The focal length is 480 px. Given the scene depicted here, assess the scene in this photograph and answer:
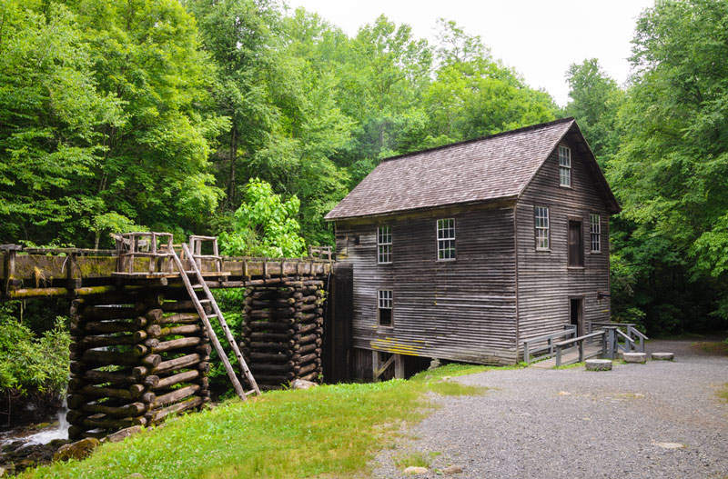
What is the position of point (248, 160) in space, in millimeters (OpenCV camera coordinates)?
(-7197, -4950, 30062)

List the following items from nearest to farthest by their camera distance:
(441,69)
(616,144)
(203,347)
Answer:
1. (203,347)
2. (616,144)
3. (441,69)

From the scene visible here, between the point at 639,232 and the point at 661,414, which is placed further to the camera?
the point at 639,232

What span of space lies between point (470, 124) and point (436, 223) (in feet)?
67.3

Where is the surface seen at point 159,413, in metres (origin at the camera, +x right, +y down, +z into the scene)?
(-4.81, 4.09, 11.31)

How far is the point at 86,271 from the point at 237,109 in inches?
784

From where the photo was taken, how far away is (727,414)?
9508 millimetres

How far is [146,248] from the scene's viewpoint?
1280cm

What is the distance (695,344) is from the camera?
24.8m

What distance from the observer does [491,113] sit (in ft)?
122

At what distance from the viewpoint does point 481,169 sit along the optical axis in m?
19.8

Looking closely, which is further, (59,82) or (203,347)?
(59,82)

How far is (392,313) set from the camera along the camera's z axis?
21.2 m

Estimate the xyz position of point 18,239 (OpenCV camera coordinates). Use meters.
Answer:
(-13.48, 0.00, 18.77)

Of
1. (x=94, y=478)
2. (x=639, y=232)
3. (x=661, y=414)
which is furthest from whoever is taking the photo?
(x=639, y=232)

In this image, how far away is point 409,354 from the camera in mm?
20469

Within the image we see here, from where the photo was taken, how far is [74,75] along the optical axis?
17359mm

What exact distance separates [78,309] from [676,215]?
24232 millimetres

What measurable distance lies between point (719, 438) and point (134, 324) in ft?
39.1

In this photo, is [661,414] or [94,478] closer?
[94,478]

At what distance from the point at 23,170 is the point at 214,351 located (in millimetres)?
11381

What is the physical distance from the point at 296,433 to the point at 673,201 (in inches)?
791

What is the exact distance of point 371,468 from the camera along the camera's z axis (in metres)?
7.02
